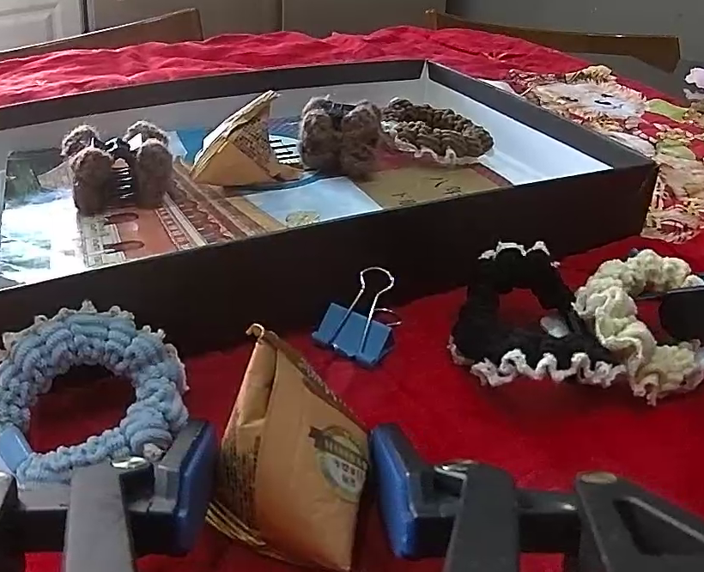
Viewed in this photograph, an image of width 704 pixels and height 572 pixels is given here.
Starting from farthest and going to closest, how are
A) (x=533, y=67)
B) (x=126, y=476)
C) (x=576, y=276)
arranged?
(x=533, y=67), (x=576, y=276), (x=126, y=476)

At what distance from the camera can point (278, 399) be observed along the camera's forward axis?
140mm

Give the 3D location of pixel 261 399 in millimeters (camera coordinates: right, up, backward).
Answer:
(-20, -25, -140)

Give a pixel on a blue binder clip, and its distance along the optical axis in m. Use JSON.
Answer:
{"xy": [356, 329], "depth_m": 0.223}

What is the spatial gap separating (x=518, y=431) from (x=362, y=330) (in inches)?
2.54

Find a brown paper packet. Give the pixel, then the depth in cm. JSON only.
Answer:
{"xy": [296, 475], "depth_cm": 13.4}

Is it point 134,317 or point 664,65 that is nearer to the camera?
point 134,317

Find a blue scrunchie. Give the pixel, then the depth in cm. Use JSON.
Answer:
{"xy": [81, 389], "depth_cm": 18.8}

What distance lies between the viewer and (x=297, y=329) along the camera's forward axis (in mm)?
229

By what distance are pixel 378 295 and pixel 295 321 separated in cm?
3.1

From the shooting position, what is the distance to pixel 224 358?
0.214m

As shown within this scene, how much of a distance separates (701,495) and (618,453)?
3.1cm

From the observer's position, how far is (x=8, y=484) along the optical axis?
8.5 cm

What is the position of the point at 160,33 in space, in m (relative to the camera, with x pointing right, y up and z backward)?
(-0.242, 0.325, -0.751)

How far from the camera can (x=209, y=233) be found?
277 mm

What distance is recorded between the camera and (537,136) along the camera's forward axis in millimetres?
370

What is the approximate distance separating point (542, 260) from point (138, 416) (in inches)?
5.79

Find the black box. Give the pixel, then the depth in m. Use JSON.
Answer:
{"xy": [300, 269], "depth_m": 0.217}

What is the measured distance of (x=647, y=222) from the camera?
32.7 cm

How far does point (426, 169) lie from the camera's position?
352 mm

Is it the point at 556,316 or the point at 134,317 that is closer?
the point at 134,317

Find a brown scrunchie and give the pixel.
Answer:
(438,127)
